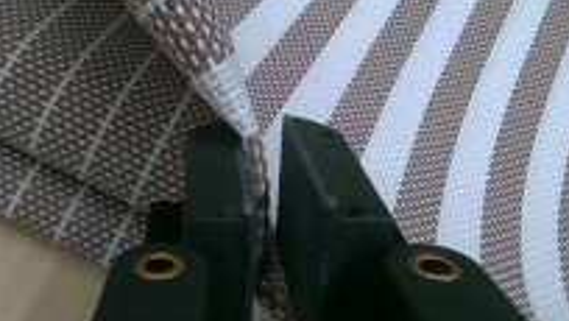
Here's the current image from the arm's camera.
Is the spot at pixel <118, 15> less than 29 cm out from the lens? Yes
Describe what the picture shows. A black two-jawed gripper is pinching a fold of brown and white woven material with a striped pattern, with a light brown surface visible in the lower left corner.
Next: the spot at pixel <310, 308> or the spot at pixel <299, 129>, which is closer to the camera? The spot at pixel <310, 308>
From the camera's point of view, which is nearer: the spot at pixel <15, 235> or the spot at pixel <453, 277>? The spot at pixel <453, 277>
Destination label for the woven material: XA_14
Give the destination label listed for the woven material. The destination label is XA_14.
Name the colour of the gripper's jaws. Black
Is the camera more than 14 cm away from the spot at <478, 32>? Yes
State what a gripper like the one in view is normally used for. It is used for grasping and holding objects.
